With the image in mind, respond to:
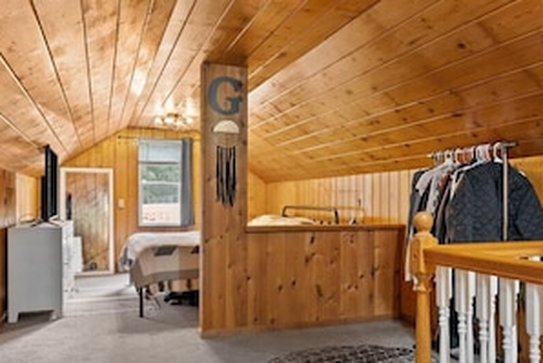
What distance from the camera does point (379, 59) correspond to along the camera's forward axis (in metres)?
3.08

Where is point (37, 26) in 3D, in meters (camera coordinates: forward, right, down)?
(2.25, -0.90, -0.60)

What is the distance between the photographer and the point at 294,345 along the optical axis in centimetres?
387

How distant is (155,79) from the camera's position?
14.7 ft

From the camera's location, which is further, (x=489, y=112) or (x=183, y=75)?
(x=183, y=75)

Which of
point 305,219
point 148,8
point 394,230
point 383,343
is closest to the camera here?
point 148,8

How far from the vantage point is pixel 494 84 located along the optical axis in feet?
8.68

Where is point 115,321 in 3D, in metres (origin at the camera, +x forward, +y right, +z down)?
(4.83, -1.30, 1.20)

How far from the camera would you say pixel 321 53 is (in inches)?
136

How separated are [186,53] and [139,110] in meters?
2.87

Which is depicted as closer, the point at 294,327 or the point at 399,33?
the point at 399,33

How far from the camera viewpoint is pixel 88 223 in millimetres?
8299

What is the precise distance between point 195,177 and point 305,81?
4654mm

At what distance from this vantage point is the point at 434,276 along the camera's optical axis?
2025 mm

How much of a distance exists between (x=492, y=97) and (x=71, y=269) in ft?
18.7

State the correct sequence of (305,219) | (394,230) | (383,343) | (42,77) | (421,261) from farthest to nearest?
(305,219), (394,230), (383,343), (42,77), (421,261)

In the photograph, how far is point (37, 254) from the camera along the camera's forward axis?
491 centimetres

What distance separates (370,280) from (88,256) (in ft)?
16.6

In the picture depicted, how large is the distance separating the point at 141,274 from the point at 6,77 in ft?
8.71

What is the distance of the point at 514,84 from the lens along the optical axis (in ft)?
8.38

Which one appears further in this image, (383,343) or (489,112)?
(383,343)

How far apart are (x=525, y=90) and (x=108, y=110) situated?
4.04 m

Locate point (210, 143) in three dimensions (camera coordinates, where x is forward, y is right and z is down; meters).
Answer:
(4.18, -0.44, -0.29)
